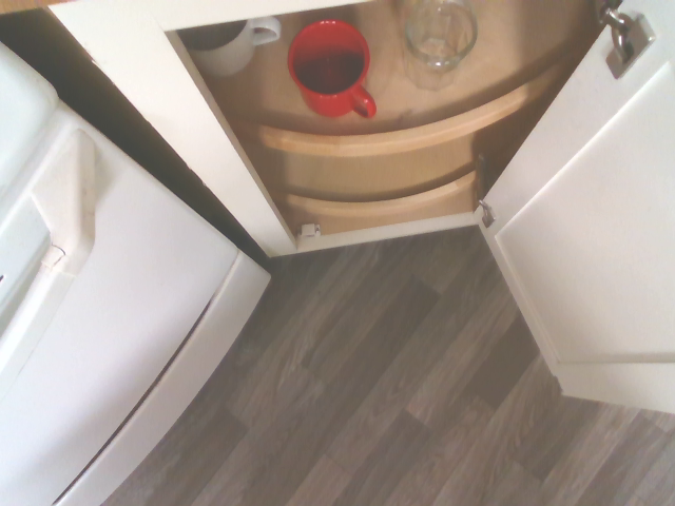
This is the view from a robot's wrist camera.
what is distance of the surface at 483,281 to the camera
1166mm
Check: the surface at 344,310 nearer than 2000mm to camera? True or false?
True
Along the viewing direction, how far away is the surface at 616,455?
1110mm
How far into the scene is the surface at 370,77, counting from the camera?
773mm
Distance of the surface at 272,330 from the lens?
1166mm
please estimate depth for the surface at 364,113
734mm
